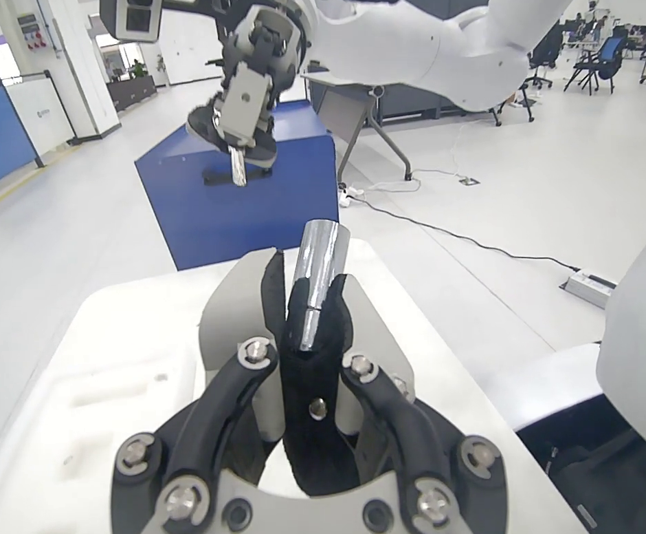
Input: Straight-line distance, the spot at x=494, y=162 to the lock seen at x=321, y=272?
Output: 324.8 centimetres
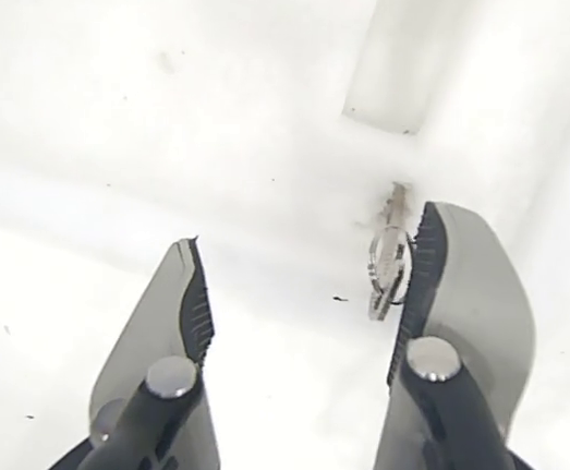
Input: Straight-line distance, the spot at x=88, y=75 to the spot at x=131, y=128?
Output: 1.8 centimetres
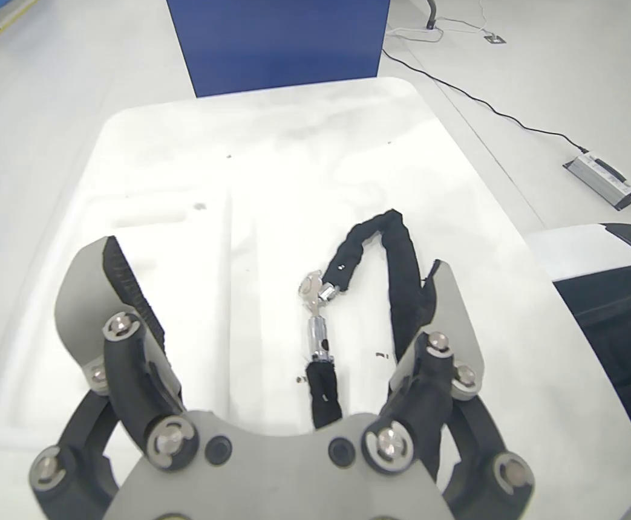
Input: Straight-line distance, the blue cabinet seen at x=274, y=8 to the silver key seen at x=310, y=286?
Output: 50.9 centimetres
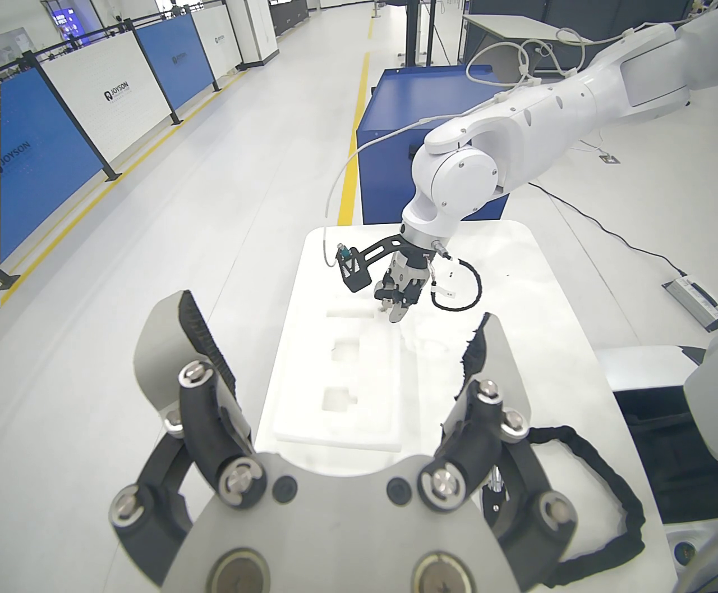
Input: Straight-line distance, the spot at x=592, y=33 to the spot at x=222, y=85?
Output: 525.8 centimetres
